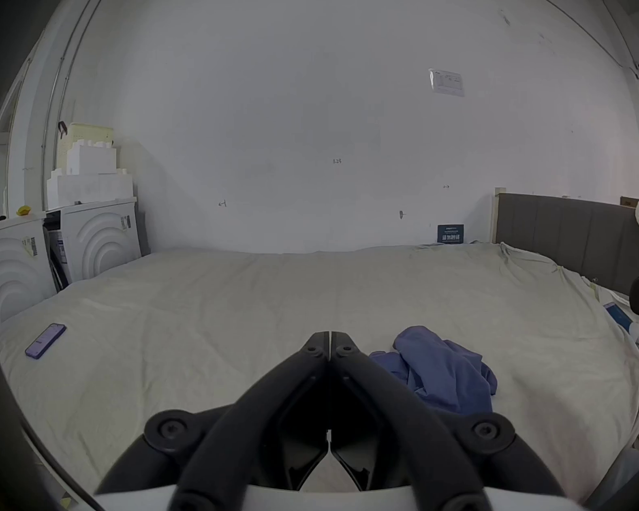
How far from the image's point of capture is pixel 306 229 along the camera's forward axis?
1.206 metres

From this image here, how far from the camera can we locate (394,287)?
68.6cm

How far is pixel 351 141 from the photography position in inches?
42.15

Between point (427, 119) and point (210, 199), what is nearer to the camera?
point (427, 119)

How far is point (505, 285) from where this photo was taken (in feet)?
1.919

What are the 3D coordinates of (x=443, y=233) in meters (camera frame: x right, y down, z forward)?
(0.697, -0.116, 1.170)

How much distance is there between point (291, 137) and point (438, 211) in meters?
0.894

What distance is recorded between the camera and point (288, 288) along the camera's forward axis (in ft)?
2.362

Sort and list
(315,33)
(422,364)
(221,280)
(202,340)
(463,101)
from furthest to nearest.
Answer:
(463,101) > (315,33) > (221,280) > (202,340) > (422,364)

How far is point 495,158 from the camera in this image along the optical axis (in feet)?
3.350

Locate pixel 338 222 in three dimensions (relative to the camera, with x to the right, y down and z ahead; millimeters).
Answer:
(97, -173, 1187)

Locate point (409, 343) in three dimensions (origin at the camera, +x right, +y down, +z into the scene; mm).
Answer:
(137, 138, 321)

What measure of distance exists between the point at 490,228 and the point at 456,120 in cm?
67.4

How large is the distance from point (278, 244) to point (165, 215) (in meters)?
0.767

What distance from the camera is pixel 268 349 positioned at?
431 millimetres

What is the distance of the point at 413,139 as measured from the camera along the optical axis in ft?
3.430

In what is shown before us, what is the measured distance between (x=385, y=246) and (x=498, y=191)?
0.757m

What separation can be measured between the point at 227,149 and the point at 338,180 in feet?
2.077

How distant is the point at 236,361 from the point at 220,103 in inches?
51.20

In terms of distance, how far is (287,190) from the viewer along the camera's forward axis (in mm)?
1157

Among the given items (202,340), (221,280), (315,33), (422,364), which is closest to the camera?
(422,364)

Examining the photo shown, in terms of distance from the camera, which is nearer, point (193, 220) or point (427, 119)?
point (427, 119)

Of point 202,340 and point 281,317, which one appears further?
point 281,317
